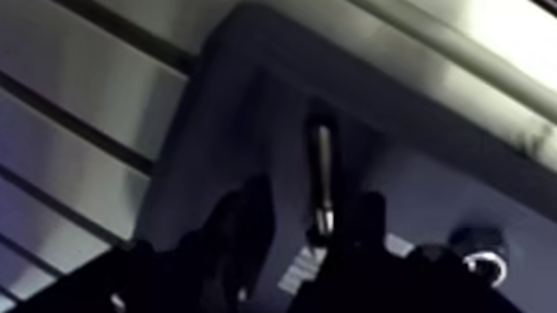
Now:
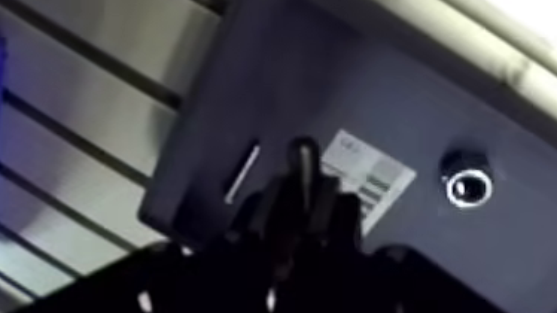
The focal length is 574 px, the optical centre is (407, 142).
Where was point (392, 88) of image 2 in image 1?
[389, 160]
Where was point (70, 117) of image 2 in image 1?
[44, 179]
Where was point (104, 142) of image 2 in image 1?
[81, 206]
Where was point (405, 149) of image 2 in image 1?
[408, 224]
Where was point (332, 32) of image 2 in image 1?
[316, 97]
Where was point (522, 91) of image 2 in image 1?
[542, 160]
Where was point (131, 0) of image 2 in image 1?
[92, 59]
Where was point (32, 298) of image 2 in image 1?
out of view
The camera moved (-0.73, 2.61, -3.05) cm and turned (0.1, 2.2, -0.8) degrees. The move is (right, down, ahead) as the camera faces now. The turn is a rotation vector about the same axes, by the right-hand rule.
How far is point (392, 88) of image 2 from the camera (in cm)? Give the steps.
Same point in image 1: (389, 160)
Lens distortion: small
Corrected for the turn = (389, 160) rotated by (-0.1, -2.2, 0.8) degrees = (367, 161)
Parallax in y = 161 − 88 = 73 px
Pixels from centre = 161 − 142 = 19 px
Depth = (focal length × move down − pixels from centre × move ahead) / parallax = (574 × 2.61 − 19 × (-3.05)) / 73 = (1498.14 − (-57.95)) / 73 = 1556.09 / 73 = 21.3 cm
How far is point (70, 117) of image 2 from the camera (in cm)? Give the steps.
Same point in image 1: (44, 179)
Lens distortion: too large to triangulate
Estimated depth ≈ 23.4 cm
